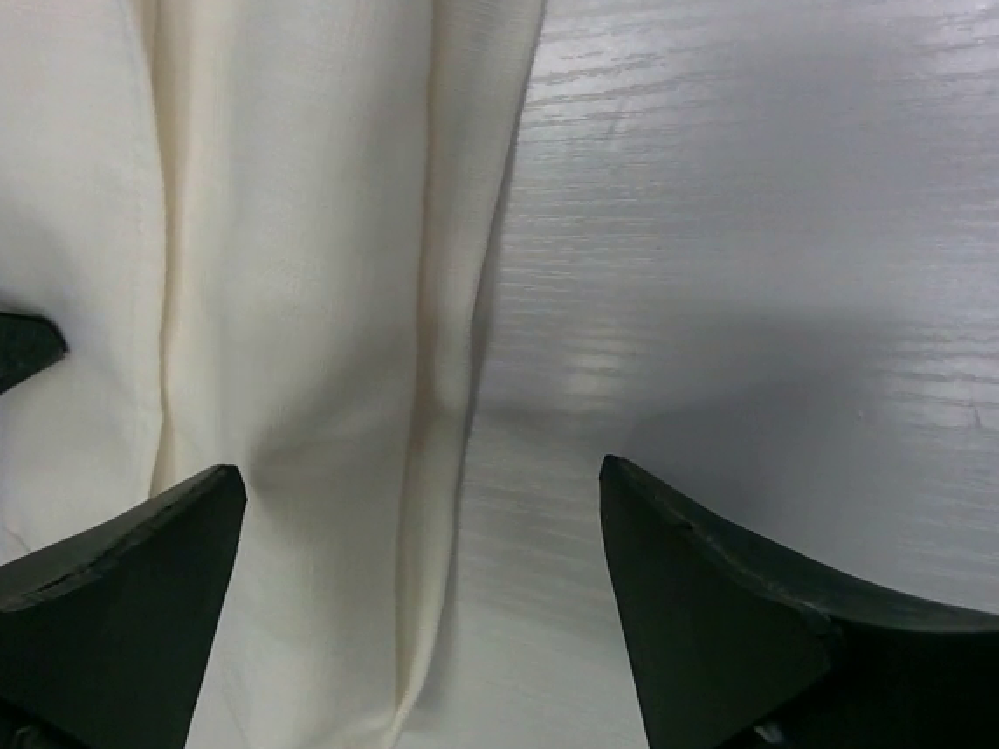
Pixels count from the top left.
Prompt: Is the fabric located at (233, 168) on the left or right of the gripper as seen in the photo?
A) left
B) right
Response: A

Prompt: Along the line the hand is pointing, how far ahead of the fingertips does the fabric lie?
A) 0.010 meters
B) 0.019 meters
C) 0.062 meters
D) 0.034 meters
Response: C

